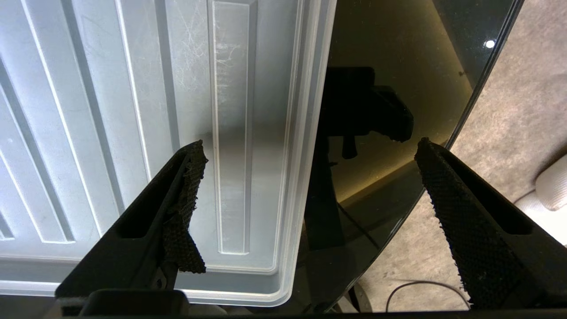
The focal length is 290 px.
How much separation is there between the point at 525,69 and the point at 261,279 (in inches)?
23.97

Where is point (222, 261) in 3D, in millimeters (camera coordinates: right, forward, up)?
(-40, 184, -64)

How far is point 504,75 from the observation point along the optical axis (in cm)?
52.2

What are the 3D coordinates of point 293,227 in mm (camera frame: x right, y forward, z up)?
(6, 173, -39)

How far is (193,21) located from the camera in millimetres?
128

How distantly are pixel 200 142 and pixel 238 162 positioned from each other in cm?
2.6

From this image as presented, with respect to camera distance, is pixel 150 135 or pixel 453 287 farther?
pixel 453 287

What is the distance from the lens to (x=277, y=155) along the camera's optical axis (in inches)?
6.22

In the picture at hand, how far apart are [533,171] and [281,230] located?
68.8cm

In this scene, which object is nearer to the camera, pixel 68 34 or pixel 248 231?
pixel 68 34

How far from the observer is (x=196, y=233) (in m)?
0.17

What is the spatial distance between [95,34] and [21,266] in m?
0.16

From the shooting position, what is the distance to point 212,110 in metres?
0.15

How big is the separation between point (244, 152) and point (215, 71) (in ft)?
0.14

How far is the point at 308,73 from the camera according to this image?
0.441 ft

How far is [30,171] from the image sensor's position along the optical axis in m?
0.15

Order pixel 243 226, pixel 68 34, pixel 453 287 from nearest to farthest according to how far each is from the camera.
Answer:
1. pixel 68 34
2. pixel 243 226
3. pixel 453 287

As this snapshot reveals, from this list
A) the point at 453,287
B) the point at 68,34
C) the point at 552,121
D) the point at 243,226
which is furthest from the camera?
the point at 453,287

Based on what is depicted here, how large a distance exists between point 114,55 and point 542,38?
650 mm

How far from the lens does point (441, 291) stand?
84.4 cm

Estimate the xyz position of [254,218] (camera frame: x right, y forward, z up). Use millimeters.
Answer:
(-18, 173, -34)

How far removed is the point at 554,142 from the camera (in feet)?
1.88
